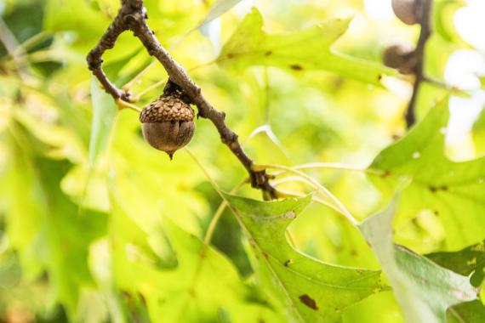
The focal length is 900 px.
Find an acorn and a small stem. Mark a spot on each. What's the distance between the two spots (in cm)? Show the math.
Acorn: pixel (168, 123), depth ~ 26.1 cm
Small stem: pixel (320, 189), depth ~ 28.8 cm
Offset in the image plane ~ 5.1 cm
Depth offset = 28.8 - 26.1 = 2.7 cm
Straight-line distance = sqrt(offset in the image plane**2 + depth offset**2) = sqrt(5.1**2 + 2.7**2) = 5.8 cm
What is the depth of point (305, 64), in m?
0.317
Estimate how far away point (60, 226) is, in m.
0.387
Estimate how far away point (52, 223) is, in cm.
39.0
